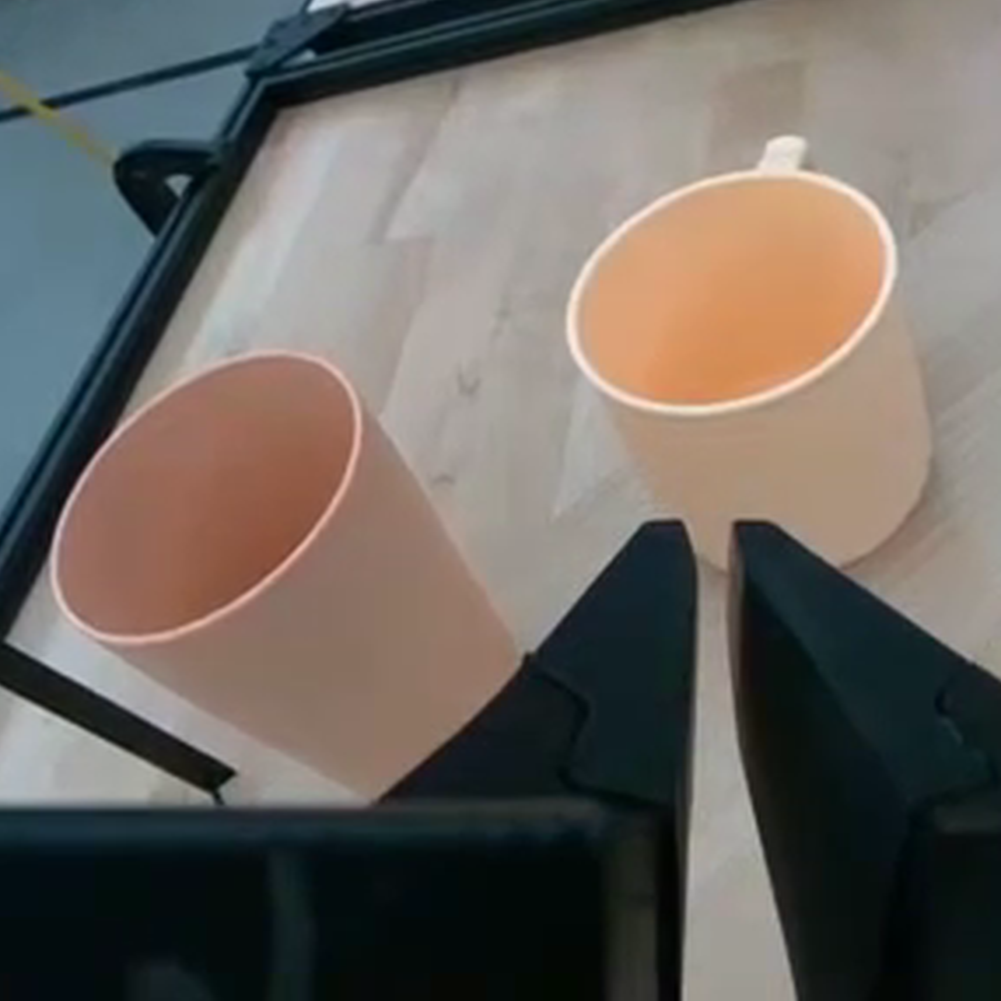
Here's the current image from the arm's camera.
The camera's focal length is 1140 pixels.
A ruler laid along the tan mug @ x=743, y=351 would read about 113mm.
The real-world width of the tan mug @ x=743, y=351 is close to 74mm.
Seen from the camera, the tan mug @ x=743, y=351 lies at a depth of 343mm.
